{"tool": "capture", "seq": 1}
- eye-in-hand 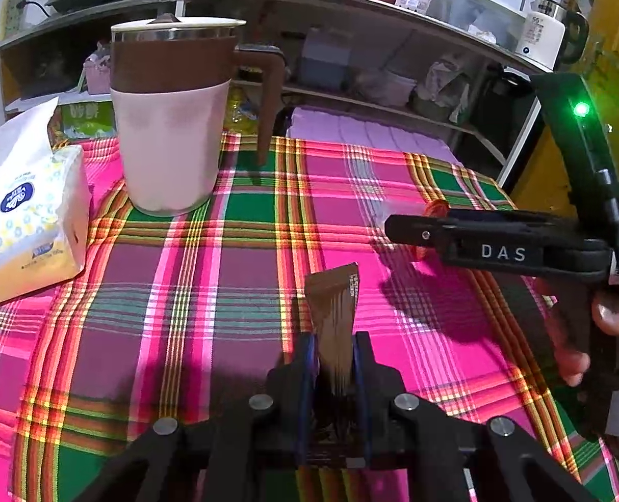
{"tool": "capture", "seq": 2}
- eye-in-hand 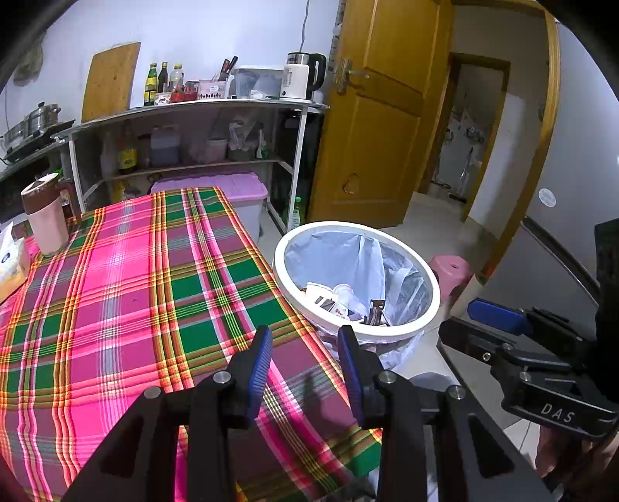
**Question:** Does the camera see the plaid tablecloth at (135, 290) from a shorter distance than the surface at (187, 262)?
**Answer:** Yes

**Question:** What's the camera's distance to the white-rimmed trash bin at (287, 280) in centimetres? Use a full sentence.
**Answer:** The white-rimmed trash bin at (287, 280) lies at roughly 27.5 cm from the camera.

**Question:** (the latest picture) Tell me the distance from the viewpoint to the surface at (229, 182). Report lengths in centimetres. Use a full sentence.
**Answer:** The range from the camera to the surface at (229, 182) is 101.7 cm.

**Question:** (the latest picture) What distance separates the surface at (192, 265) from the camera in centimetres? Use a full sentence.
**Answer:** From the lens, the surface at (192, 265) is about 28.8 cm away.

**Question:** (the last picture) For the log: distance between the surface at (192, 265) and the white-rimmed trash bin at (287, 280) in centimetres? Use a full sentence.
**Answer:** The distance from the surface at (192, 265) to the white-rimmed trash bin at (287, 280) is 13.1 cm.

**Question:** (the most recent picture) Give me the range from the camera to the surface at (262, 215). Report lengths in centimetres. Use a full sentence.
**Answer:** From where the picture was taken, the surface at (262, 215) is about 147.3 cm away.

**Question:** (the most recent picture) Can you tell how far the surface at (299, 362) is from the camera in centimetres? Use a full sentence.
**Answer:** Looking through the camera, the surface at (299, 362) is about 20.9 cm away.

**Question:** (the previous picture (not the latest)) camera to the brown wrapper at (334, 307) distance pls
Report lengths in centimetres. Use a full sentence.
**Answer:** The camera's distance to the brown wrapper at (334, 307) comes out to 12.5 cm.

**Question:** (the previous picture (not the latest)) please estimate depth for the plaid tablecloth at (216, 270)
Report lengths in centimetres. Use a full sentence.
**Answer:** The plaid tablecloth at (216, 270) lies at roughly 18.5 cm from the camera.

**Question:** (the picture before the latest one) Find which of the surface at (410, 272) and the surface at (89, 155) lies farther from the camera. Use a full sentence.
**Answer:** Of the pair the surface at (410, 272) and the surface at (89, 155), the one farther out is the surface at (89, 155).

